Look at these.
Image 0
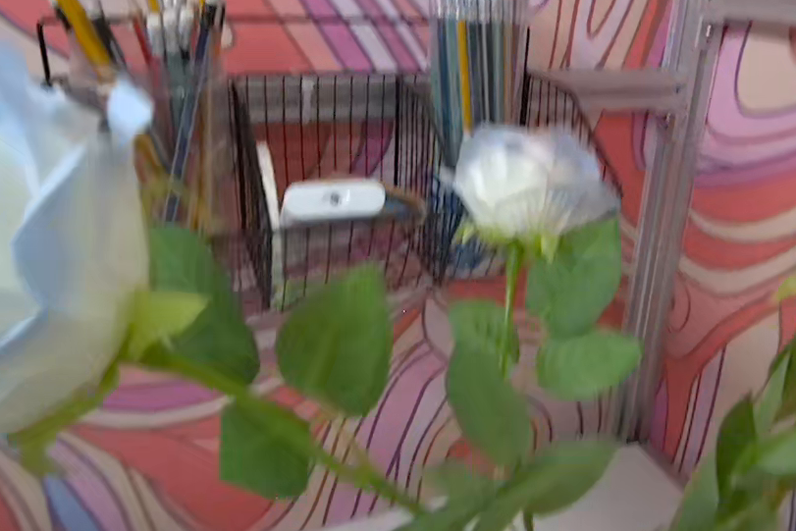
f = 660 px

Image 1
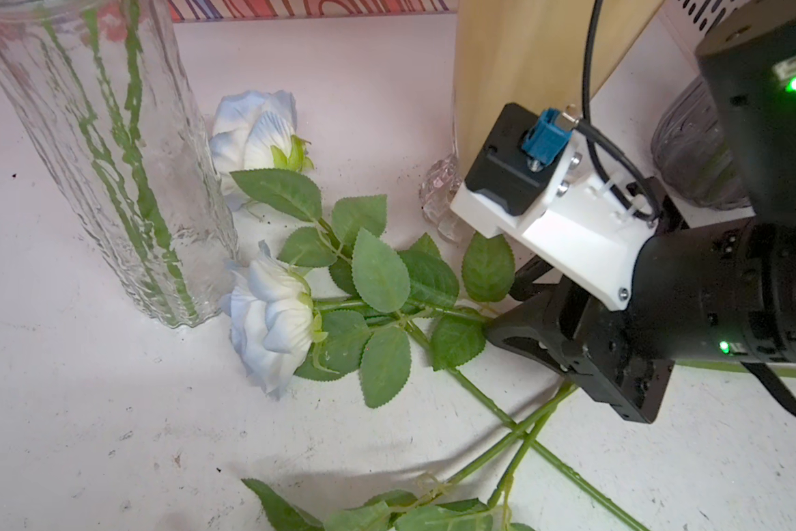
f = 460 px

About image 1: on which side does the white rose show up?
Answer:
left
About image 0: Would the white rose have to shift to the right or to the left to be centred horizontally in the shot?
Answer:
left
